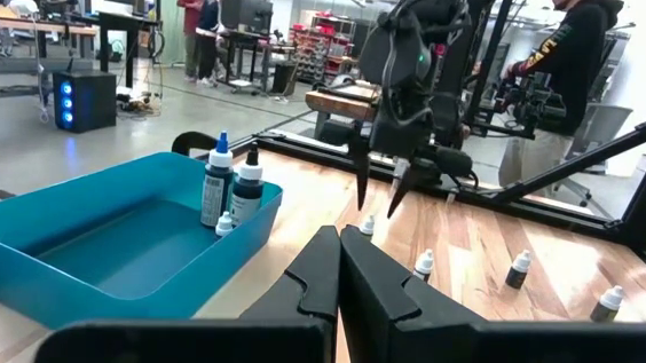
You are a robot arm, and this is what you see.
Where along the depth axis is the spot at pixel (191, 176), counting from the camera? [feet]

1.6 feet.

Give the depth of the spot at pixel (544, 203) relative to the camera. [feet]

2.5 feet.

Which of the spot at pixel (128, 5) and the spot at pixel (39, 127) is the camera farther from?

The spot at pixel (128, 5).

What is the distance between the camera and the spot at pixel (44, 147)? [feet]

8.3 feet.

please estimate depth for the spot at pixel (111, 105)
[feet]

10.2 feet.

